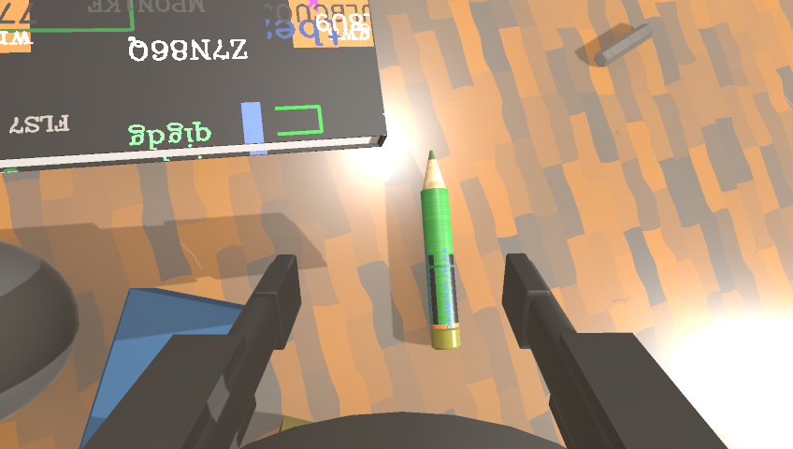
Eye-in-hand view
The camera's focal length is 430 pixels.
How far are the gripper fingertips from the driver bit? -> roughly 19.9 cm
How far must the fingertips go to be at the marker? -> roughly 3.9 cm
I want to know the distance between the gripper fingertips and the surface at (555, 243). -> roughly 10.6 cm
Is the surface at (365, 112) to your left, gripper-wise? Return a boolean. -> true
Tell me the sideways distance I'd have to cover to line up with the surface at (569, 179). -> right: 9.4 cm
